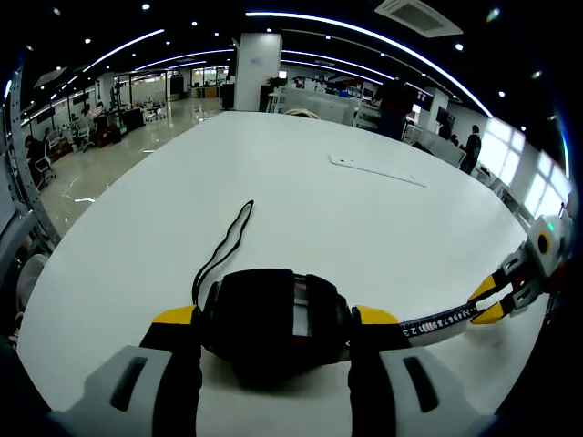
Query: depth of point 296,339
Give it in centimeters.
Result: 6.6 cm
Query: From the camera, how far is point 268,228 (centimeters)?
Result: 23.3 cm
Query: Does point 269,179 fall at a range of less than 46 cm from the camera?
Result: Yes
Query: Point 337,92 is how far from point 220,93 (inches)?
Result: 132.6 in
